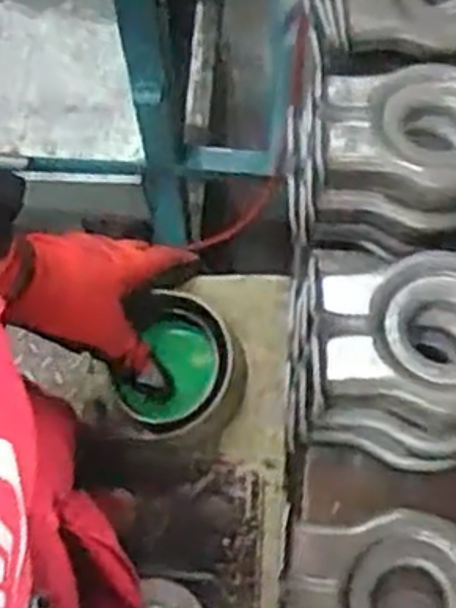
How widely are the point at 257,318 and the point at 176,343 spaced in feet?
0.221

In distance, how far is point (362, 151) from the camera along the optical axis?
0.580 m

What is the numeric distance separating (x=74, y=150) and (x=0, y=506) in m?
0.807

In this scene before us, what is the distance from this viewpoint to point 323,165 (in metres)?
0.590

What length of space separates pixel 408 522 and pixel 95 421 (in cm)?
20.7

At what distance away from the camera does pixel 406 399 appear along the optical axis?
0.543m

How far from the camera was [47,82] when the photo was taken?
3.770ft

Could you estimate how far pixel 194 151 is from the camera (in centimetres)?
111.6

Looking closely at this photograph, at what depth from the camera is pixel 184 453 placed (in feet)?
2.091

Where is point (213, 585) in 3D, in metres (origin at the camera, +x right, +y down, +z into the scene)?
(-0.009, 0.162, 0.605)

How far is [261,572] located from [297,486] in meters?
0.055

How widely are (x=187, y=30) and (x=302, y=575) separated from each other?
1.342 meters

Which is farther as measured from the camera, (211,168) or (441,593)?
(211,168)

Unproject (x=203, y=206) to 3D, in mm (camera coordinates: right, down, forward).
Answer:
(-28, -112, 1136)

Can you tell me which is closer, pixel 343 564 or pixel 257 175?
pixel 343 564

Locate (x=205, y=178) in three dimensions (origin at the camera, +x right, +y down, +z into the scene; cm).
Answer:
(-2.6, -14.3, 112.1)

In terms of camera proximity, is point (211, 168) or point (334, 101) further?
point (211, 168)

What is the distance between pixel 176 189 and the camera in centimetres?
112.4

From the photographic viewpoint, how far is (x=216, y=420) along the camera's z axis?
0.636m

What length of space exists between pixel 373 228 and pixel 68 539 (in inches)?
10.16

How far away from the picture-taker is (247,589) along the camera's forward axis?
1.978 feet
